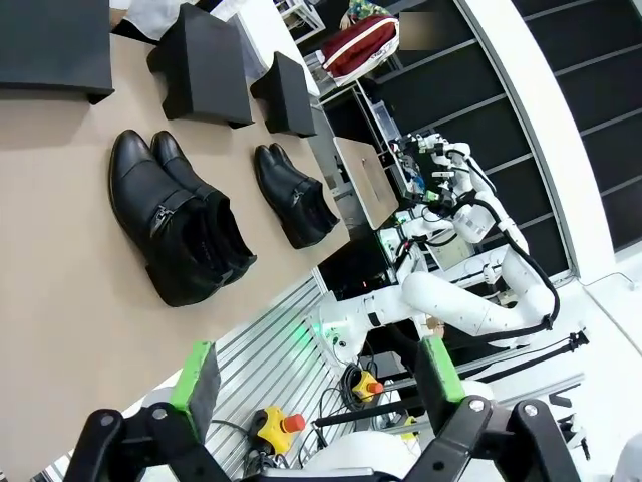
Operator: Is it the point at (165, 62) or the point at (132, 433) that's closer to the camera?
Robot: point at (132, 433)
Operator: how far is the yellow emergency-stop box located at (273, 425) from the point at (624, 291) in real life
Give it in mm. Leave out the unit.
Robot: 4488
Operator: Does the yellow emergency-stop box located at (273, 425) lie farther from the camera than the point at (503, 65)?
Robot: no
